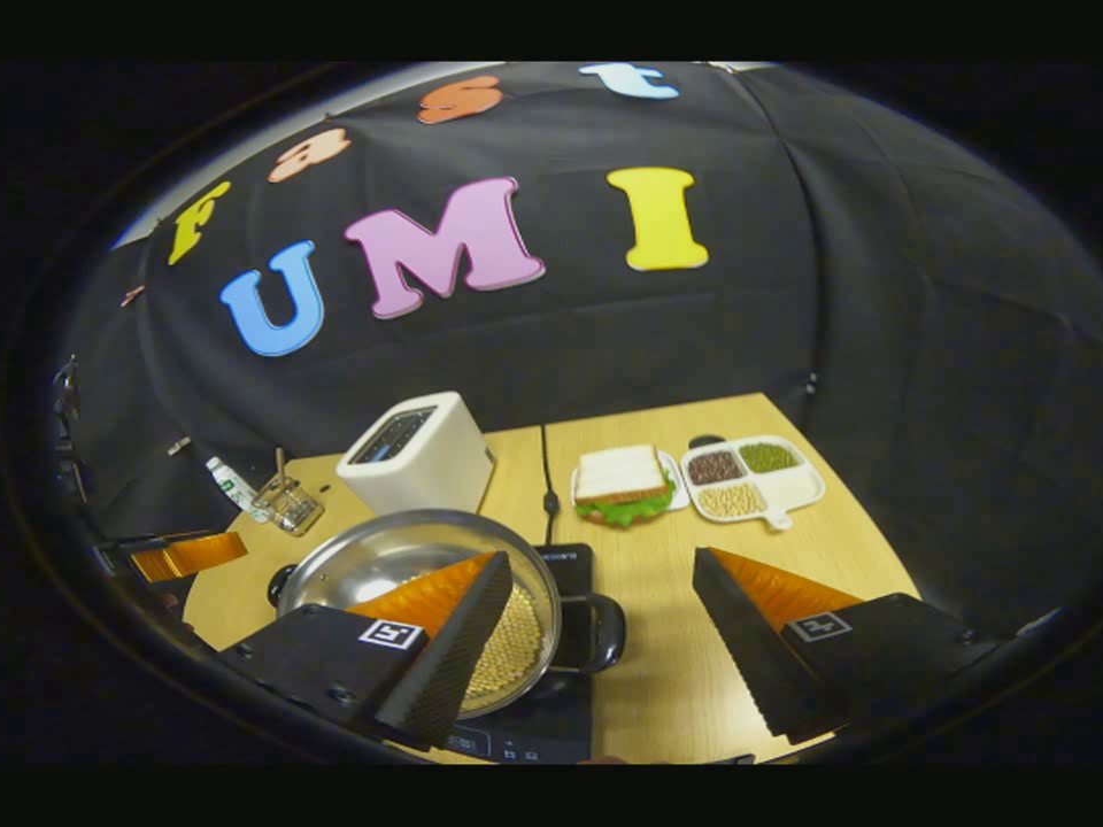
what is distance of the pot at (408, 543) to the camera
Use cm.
29.1 centimetres

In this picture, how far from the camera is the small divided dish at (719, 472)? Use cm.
40.6 centimetres

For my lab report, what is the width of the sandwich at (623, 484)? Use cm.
10.8 centimetres

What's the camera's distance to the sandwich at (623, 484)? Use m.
0.369 metres

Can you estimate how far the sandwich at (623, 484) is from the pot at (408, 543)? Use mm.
237 millimetres

